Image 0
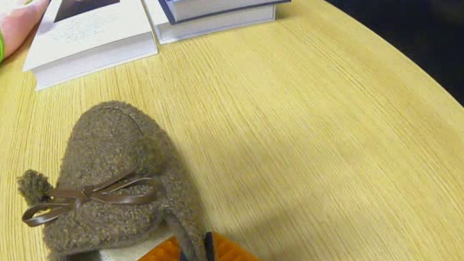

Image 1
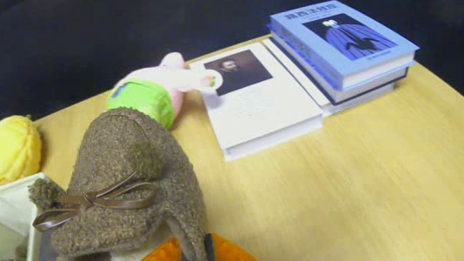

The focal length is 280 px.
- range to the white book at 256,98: 0.456 m
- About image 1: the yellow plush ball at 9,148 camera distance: 0.417 m
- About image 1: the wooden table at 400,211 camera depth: 0.299 m
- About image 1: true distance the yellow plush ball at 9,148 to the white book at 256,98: 0.469 m
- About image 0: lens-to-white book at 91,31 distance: 0.299 m
